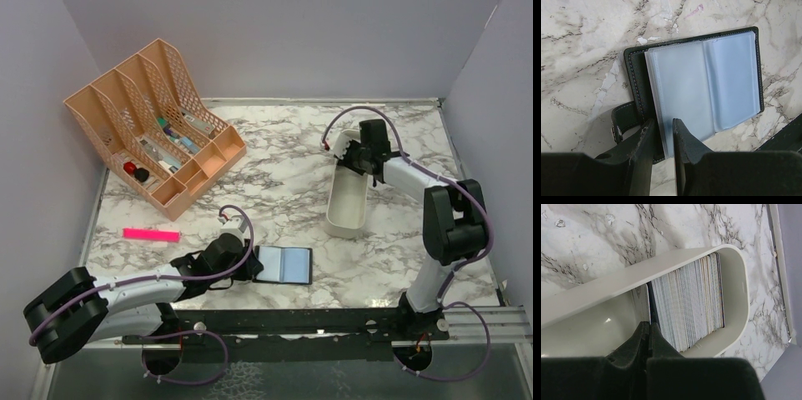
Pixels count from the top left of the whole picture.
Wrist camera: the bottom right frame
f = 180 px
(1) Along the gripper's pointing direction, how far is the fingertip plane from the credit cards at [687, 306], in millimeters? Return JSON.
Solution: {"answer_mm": 25}
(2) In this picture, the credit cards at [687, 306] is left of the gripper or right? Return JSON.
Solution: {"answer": "right"}
